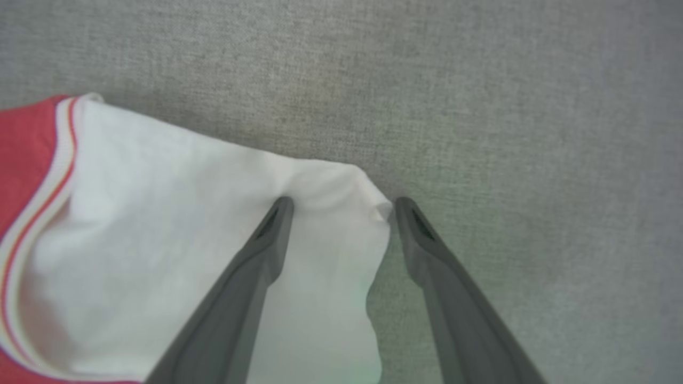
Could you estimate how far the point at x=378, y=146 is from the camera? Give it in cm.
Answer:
10.6 cm.
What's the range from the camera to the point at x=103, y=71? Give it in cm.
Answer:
9.2 cm.
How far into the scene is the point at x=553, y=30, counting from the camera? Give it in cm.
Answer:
10.9 cm.
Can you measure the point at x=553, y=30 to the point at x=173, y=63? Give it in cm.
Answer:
15.8 cm.
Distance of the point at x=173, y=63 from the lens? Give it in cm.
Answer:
9.4 cm.
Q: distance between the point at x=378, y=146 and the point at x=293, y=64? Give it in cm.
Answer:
4.5 cm.
